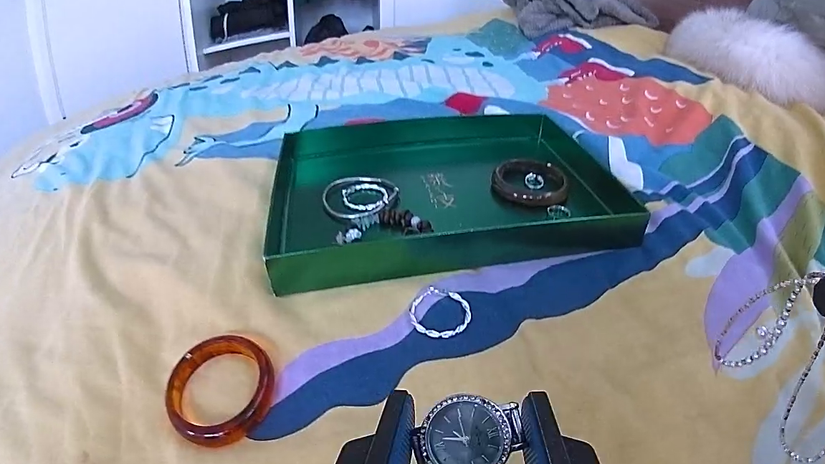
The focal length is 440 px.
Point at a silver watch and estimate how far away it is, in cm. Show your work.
Pixel: (463, 439)
Edges: (415, 434), (512, 453)
Span in pixels = √((512 - 415)² + (453 - 434)²) = 99 px
Actual span ≈ 2.5 cm
Distance = focal length · actual span / span in pixels = 440 · 2.5 / 99 = 11.1 cm
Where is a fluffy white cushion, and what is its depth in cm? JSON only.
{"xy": [758, 61], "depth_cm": 44.0}
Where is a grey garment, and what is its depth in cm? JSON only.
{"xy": [565, 0], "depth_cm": 77.6}
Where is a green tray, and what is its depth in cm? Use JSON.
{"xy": [457, 254], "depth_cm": 31.3}
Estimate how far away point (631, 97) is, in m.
0.549
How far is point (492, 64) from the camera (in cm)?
77.3
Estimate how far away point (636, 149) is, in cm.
46.4
